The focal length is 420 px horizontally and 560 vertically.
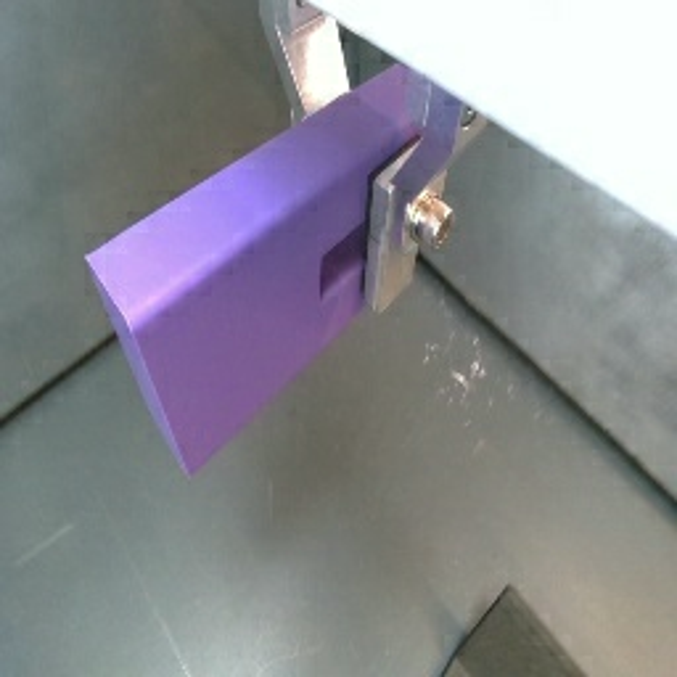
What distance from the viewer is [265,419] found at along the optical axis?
0.871 ft

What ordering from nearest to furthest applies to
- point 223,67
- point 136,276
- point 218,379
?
point 136,276 → point 218,379 → point 223,67

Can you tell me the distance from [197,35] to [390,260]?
0.232 m

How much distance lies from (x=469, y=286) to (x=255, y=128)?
18.6 centimetres

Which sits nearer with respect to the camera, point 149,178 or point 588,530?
point 588,530

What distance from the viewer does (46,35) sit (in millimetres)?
244

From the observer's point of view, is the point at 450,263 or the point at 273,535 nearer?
the point at 273,535

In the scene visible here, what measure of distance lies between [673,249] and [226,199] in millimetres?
272

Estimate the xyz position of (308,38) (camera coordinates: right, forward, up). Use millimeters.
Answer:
(-7, 135, 75)

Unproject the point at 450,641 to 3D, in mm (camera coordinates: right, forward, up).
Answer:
(63, 216, -118)

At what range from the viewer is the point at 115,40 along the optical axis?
0.861ft

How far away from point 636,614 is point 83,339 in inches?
13.85

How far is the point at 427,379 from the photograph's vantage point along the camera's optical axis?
0.933 ft

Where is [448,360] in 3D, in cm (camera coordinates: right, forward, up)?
(8.3, 29.2, -1.0)

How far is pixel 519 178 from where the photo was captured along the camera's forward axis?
0.947 ft

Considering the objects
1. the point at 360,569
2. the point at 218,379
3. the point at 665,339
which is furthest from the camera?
the point at 665,339

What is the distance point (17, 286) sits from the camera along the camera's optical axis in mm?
247

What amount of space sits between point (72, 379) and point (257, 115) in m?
0.194

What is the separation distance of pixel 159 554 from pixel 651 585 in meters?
0.277

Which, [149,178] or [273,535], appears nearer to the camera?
[273,535]

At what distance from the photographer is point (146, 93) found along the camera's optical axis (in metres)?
0.275

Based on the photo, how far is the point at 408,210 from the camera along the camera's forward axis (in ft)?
0.436

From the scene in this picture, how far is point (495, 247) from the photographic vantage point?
0.296 meters
